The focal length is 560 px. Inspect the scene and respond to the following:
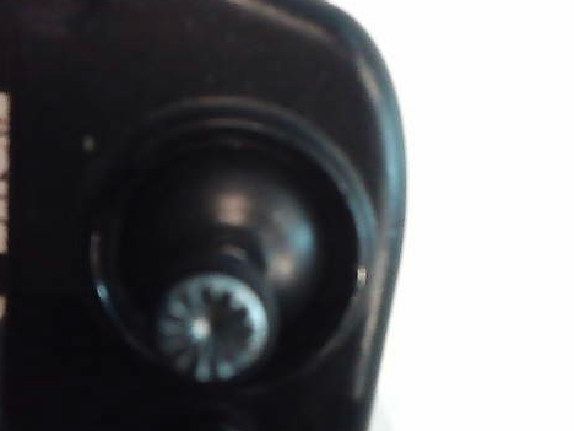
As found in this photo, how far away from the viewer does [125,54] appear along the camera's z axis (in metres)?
0.06

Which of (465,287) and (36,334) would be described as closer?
(36,334)

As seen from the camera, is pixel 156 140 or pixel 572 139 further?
pixel 572 139

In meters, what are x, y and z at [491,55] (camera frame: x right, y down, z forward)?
(0.034, -0.026, 0.096)

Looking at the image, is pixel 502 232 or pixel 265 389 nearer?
pixel 265 389

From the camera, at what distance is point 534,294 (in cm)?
10.9

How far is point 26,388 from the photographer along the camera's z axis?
2.57 inches

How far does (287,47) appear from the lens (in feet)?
0.20

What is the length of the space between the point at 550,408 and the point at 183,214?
0.313 ft

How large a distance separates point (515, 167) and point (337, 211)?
54mm

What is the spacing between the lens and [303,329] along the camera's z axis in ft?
0.21

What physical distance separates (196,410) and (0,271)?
0.03 m

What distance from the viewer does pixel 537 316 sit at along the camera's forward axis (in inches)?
4.37

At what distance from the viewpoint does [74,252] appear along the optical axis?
0.06 m

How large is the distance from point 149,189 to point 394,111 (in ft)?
0.09

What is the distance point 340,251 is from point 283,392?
1.9cm

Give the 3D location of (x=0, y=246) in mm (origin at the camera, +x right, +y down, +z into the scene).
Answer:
(-36, 4, 70)

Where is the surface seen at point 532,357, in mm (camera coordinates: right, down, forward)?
(49, 29, 114)

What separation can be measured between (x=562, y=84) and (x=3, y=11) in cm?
8.6

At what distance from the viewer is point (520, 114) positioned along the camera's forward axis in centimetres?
9.9

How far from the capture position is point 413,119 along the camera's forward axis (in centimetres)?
9.8
